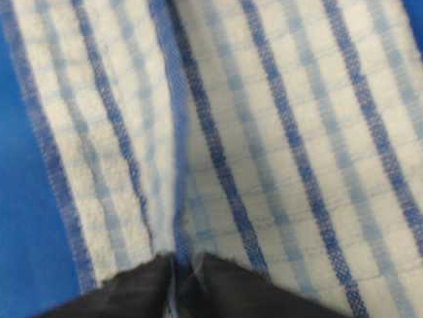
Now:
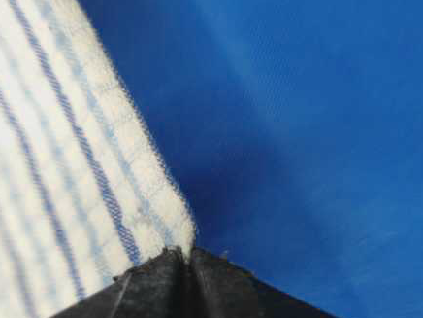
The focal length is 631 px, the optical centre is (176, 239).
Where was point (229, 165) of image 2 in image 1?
out of view
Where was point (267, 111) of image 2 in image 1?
out of view
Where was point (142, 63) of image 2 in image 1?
out of view
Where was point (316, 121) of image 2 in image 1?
out of view
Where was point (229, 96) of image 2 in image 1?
out of view
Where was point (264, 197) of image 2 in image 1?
out of view
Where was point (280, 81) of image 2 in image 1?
out of view
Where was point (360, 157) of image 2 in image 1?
out of view
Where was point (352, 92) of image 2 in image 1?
out of view
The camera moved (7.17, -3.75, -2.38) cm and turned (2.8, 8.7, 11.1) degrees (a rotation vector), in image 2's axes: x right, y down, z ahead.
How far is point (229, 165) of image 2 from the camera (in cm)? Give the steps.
In image 1: out of view, so can't triangulate
Depth by eye ≈ 25.8 cm
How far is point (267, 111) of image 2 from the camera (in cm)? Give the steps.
In image 1: out of view, so can't triangulate
Depth by eye ≈ 26.3 cm
